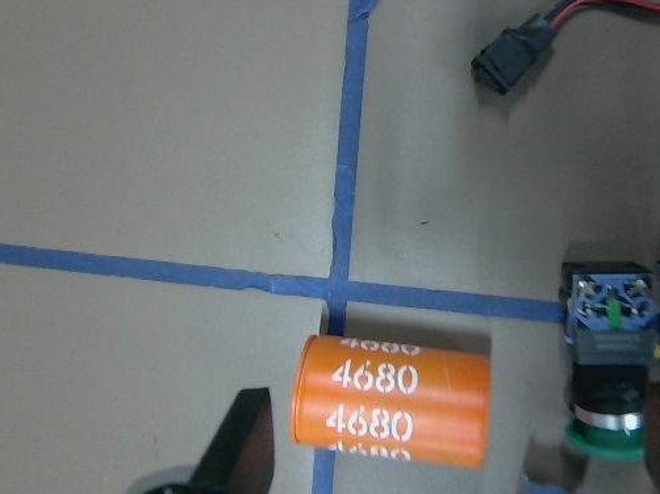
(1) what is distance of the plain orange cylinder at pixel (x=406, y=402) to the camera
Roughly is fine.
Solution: 24 centimeters
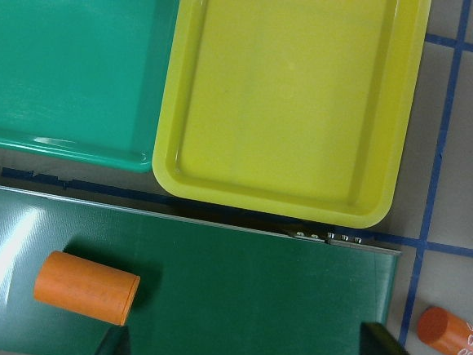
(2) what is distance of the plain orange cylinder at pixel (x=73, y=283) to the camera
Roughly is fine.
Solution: 33 centimeters
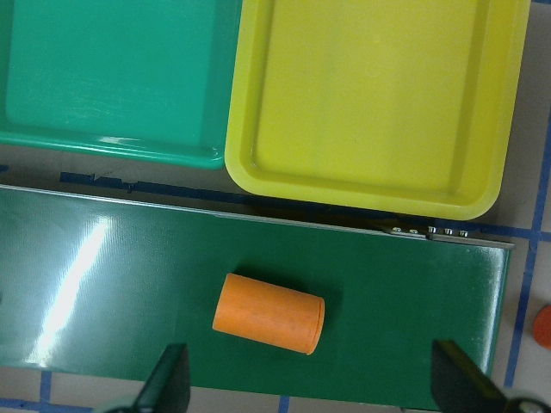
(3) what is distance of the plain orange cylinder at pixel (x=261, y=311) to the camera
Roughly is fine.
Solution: 31 centimeters
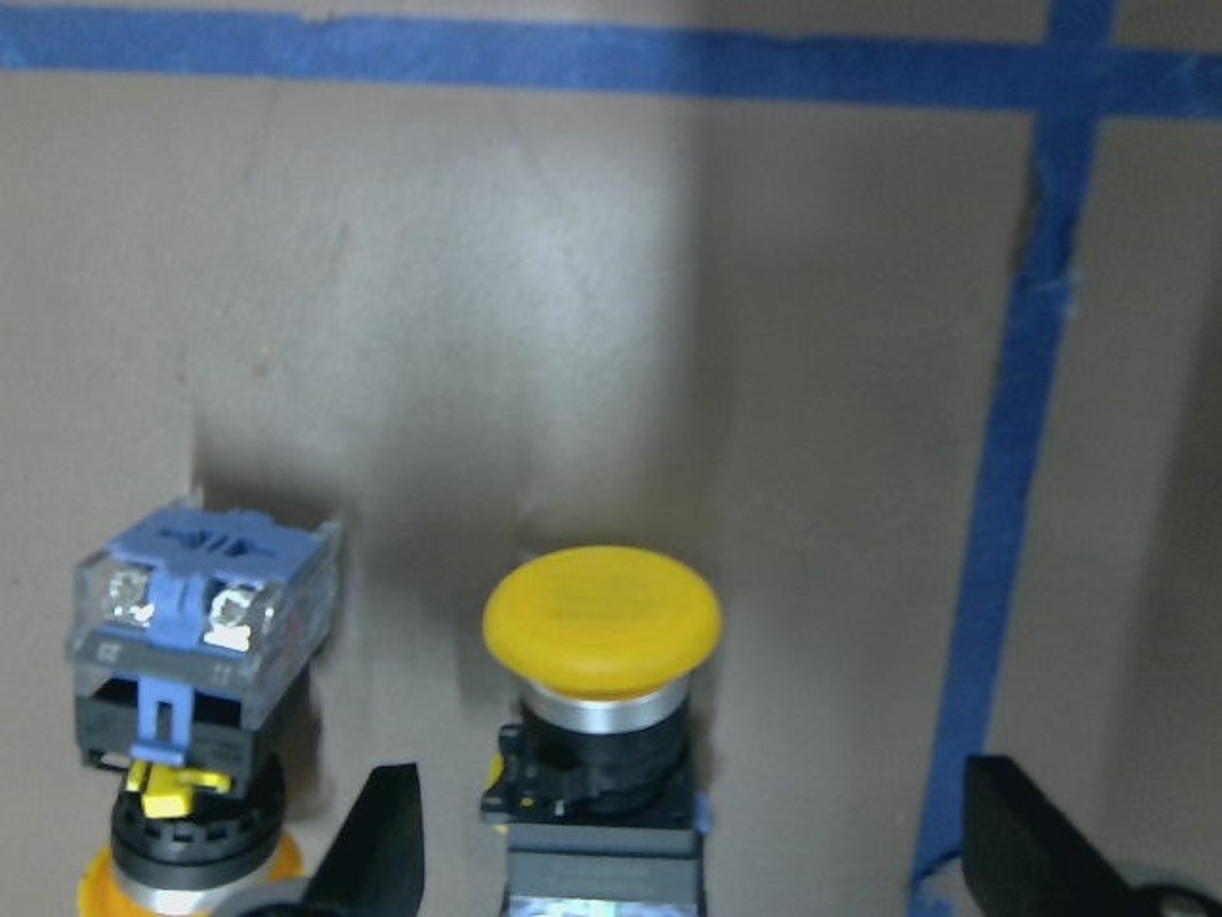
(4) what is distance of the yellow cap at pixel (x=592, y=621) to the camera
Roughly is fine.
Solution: 14 centimeters
